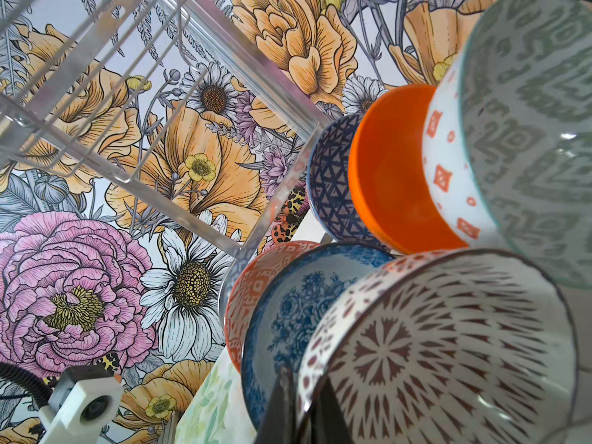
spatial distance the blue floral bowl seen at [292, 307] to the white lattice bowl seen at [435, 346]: 90 millimetres
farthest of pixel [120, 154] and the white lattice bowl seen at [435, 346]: Pixel [120, 154]
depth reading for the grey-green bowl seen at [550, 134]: 140 millimetres
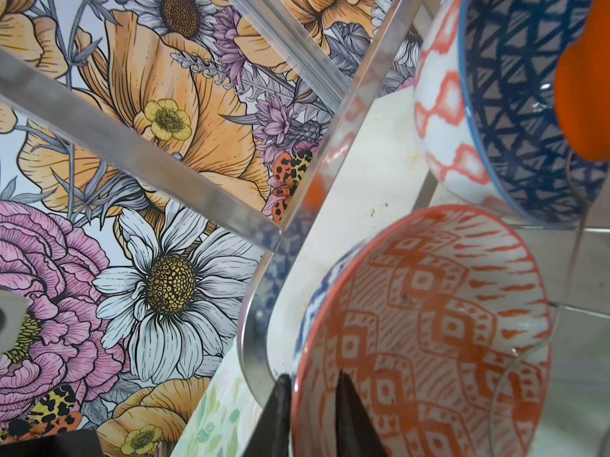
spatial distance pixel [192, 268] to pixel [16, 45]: 342 millimetres
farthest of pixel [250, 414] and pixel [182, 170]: Pixel [250, 414]
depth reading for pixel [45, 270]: 381 millimetres
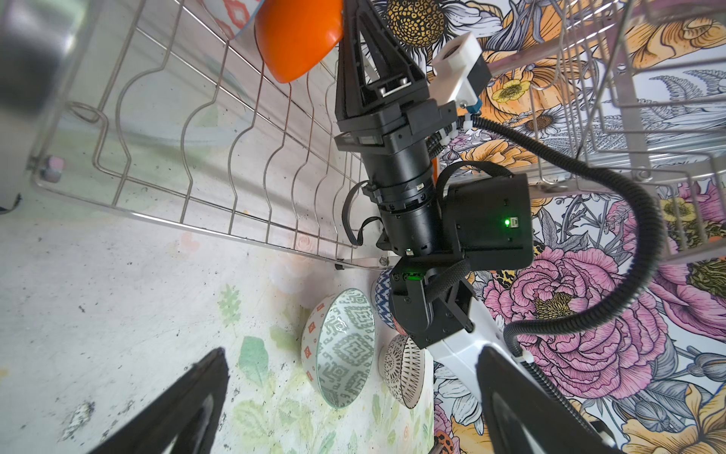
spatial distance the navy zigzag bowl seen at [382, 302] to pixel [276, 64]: 339 millimetres
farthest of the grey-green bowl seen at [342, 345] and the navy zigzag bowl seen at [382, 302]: The navy zigzag bowl
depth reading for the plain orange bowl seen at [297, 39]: 192 millimetres
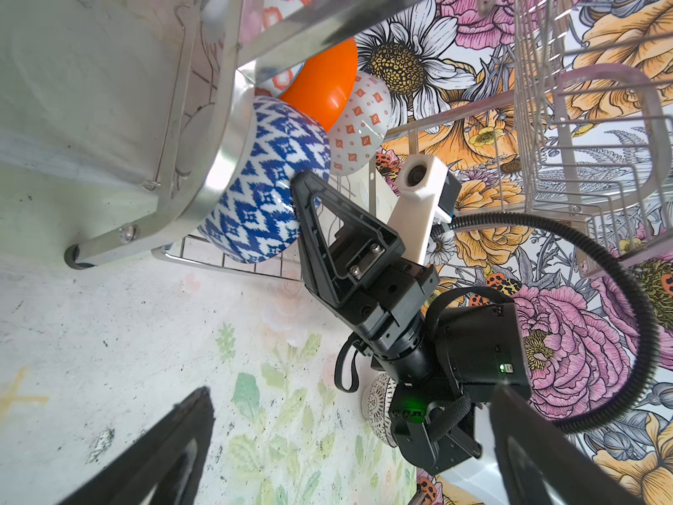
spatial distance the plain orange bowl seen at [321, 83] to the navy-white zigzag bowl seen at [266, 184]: 127 millimetres
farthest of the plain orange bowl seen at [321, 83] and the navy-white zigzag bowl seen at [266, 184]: The plain orange bowl
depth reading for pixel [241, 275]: 311 millimetres
